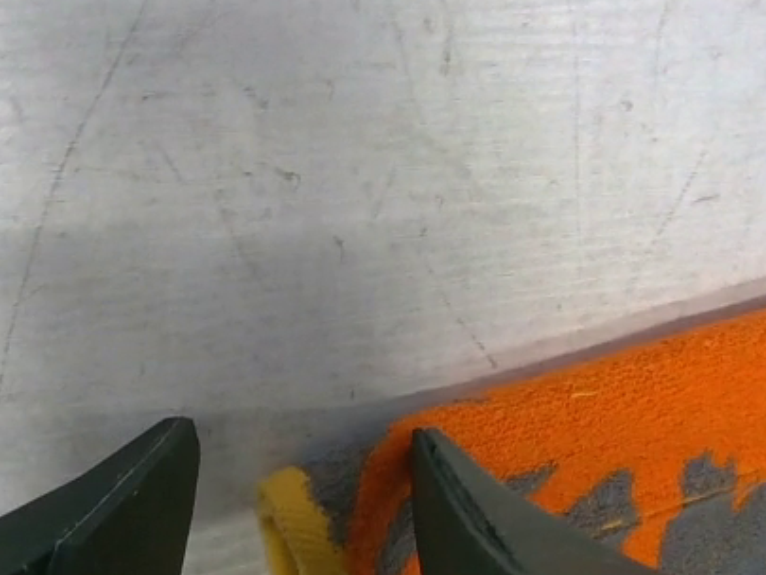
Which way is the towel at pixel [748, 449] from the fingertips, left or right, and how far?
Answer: Around 10.7 centimetres to the right.
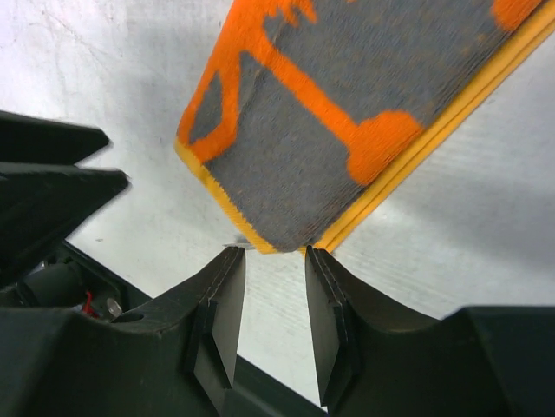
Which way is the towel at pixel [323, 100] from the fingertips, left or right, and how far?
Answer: Around 2.7 centimetres to the right.
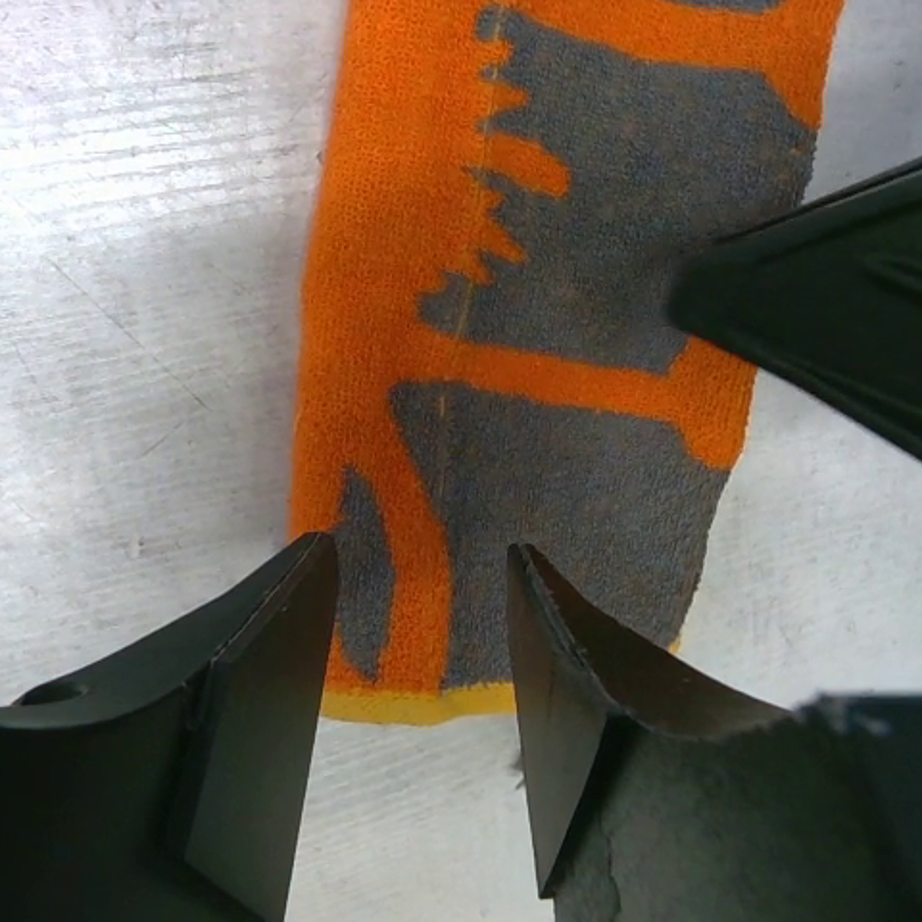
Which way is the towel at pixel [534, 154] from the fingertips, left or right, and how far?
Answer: Around 2.6 centimetres to the right.
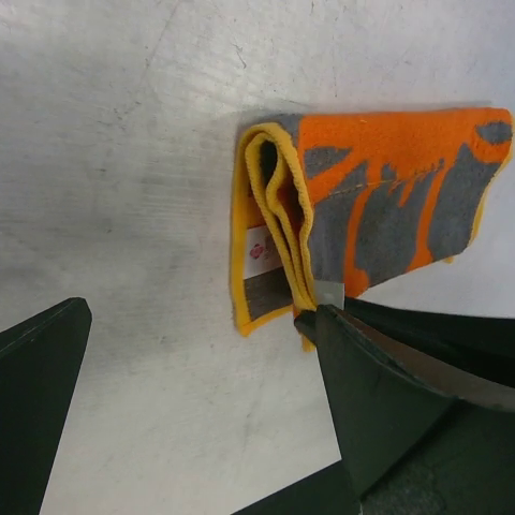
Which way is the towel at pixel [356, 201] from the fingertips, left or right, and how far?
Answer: Around 8.9 centimetres to the right.
